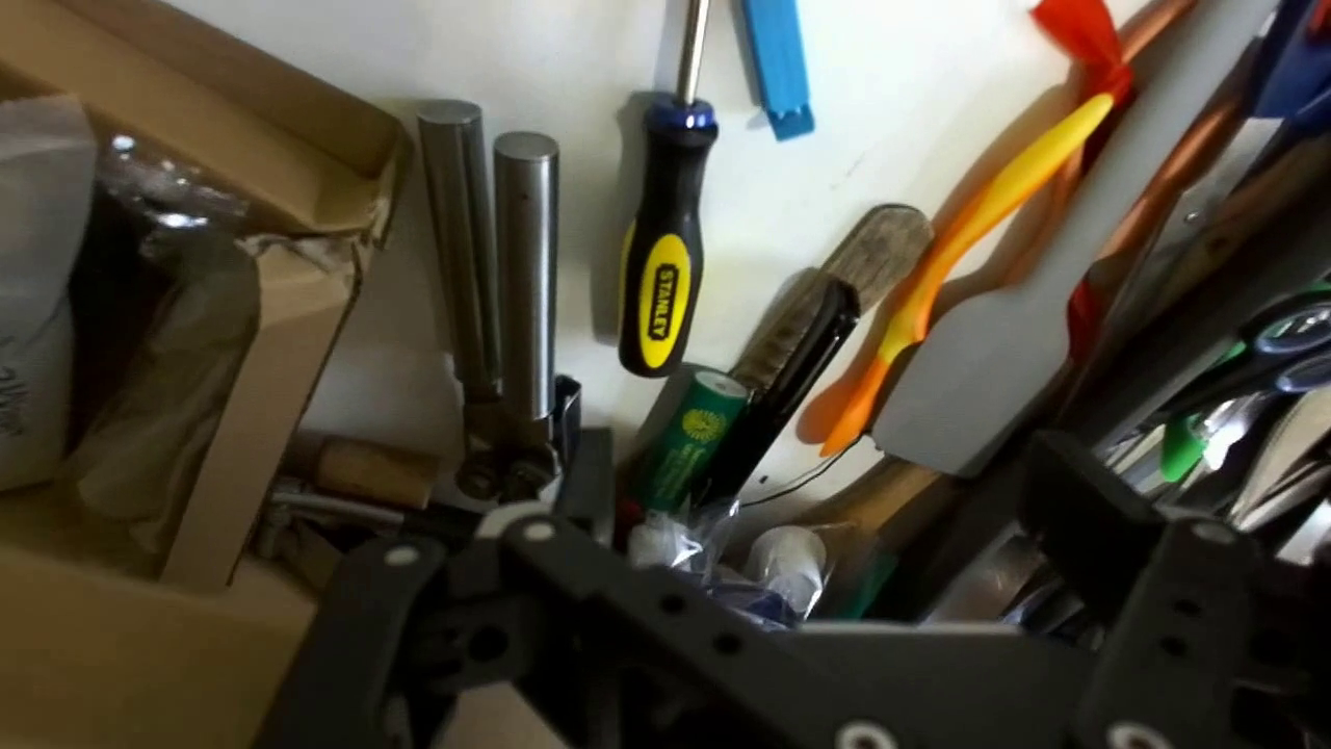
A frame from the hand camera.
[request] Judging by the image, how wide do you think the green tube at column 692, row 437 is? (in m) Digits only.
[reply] 0.022
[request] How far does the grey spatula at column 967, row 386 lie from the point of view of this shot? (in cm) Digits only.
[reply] 28.7
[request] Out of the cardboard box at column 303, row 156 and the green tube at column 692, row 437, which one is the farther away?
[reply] green tube
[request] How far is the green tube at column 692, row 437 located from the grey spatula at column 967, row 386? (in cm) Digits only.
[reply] 10.6
